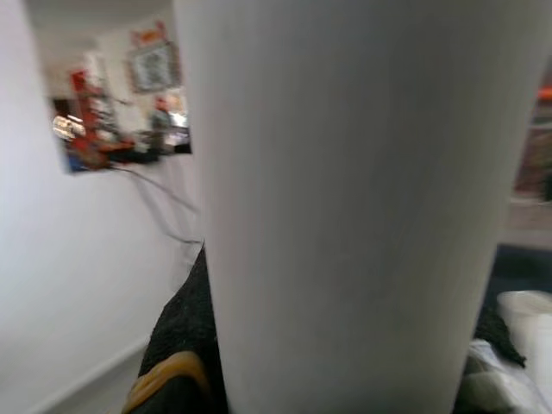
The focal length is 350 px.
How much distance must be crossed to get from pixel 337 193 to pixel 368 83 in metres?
0.01

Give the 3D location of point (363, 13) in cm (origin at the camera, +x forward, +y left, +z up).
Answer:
(4.2, -1.0, 2.3)

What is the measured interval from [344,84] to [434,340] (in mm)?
47

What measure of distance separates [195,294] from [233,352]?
13 millimetres

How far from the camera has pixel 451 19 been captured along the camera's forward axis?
0.04 metres

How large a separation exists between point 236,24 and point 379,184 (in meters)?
0.03

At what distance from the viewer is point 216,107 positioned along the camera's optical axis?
0.173 feet

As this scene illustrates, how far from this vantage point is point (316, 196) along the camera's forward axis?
0.163ft

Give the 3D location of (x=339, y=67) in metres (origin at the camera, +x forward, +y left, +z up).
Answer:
(0.044, -0.008, 0.017)

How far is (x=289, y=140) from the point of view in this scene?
1.89 inches

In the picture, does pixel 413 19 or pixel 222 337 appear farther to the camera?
pixel 222 337

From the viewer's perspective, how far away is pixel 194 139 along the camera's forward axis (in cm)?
6.1

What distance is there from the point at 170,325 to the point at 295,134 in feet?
0.14

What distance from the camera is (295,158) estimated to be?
0.159ft

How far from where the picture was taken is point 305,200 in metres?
0.05

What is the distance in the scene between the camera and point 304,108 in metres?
0.05

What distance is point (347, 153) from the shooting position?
0.05 m

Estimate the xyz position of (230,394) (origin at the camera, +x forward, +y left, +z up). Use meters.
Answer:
(0.065, 0.009, -0.036)
